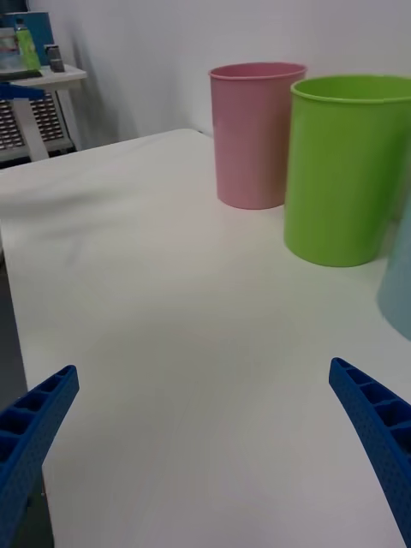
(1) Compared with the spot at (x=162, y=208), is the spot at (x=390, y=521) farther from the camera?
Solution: no
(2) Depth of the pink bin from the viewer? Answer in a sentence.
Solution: The pink bin sits about 558 millimetres away.
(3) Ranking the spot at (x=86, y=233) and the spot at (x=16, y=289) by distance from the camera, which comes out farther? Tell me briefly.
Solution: the spot at (x=86, y=233)
